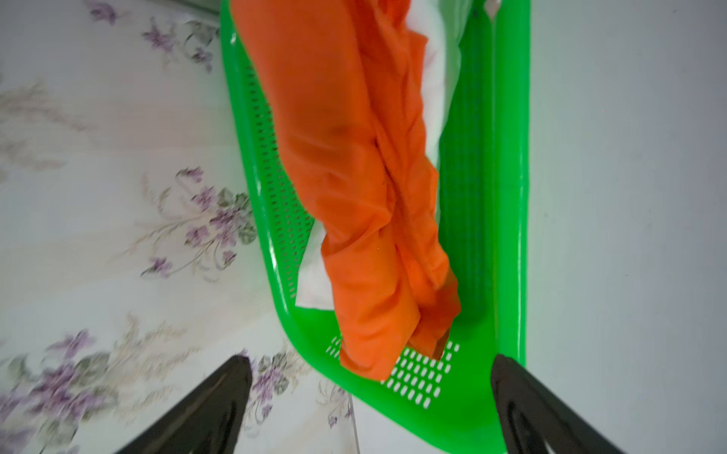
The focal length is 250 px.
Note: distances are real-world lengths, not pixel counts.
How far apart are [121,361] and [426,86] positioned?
347mm

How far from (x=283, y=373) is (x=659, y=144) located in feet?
1.446

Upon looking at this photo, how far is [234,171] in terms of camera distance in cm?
29.7

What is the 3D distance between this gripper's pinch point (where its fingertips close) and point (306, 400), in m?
0.380

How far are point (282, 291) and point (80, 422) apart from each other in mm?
194

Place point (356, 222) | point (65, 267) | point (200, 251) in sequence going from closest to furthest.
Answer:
point (356, 222) → point (65, 267) → point (200, 251)

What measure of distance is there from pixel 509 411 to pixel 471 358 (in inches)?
6.03

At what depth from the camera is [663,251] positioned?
166 mm

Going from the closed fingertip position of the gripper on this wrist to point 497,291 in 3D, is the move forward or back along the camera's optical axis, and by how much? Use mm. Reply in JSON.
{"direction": "forward", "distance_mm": 47}

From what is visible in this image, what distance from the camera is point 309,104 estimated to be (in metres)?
0.157

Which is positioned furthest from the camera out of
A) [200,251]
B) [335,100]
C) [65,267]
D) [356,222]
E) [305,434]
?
[305,434]

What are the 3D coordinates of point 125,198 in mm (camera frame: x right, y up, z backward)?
(-217, 24, -232)

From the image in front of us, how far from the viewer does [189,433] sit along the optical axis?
0.065m

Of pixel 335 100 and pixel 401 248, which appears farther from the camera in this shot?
pixel 401 248

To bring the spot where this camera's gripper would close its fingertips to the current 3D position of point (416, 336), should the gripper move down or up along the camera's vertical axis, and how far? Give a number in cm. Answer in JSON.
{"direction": "down", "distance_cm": 4.4}

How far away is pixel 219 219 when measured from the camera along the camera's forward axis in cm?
29.0

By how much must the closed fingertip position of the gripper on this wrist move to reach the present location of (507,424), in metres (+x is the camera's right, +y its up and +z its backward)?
(0.047, -0.011, 0.010)

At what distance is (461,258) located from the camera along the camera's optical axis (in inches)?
9.68

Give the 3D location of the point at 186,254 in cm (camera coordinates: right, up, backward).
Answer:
(-18.8, -2.8, -26.9)

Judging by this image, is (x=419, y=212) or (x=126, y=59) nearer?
(x=419, y=212)

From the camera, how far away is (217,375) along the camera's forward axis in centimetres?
8.0

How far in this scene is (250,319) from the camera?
32.5 cm

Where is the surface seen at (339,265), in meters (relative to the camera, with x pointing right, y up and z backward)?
(-0.018, -0.028, -0.191)

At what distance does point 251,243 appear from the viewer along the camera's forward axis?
12.53 inches

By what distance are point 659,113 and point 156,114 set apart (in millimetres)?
388

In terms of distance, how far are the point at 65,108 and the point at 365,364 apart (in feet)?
1.027
